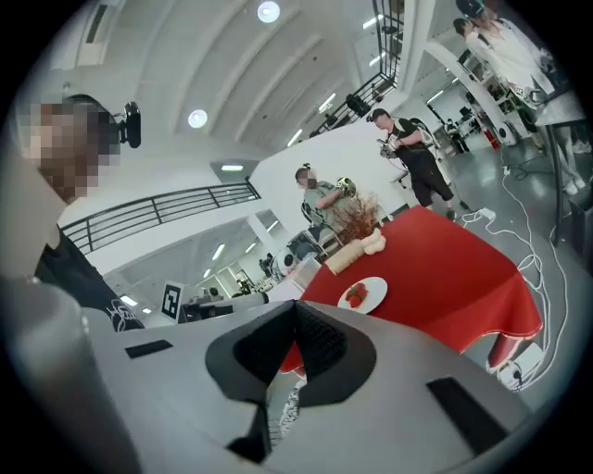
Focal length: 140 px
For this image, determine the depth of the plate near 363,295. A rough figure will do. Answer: That's 0.33 meters.
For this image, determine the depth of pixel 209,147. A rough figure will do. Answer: That's 4.00 meters.
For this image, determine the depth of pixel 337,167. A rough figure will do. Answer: That's 3.02 meters.
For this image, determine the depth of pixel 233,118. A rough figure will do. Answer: That's 3.94 meters.
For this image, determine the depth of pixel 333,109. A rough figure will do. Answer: That's 4.22 meters.
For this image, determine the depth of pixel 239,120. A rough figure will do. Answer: That's 4.16 meters.
